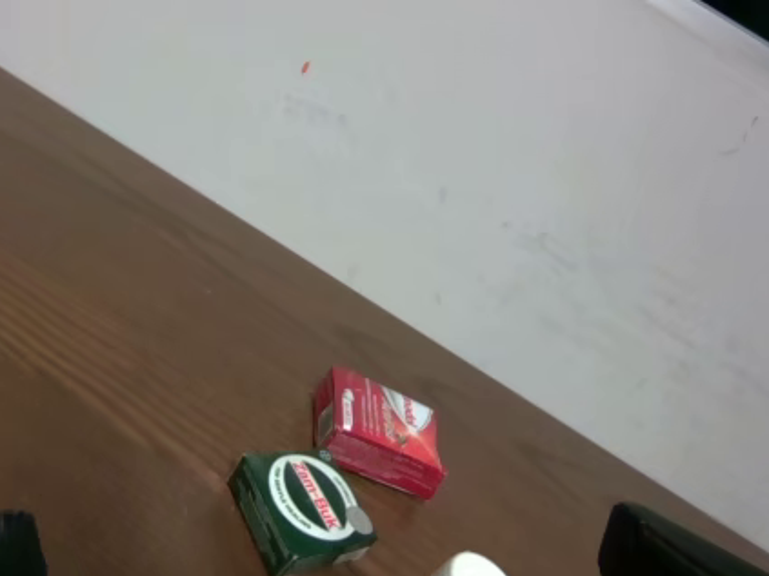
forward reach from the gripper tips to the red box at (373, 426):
246 mm
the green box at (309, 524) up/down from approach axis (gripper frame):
down by 151 mm
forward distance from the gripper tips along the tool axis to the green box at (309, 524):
156 mm
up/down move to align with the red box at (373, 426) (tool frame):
down by 154 mm
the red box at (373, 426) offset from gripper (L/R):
right by 41 mm
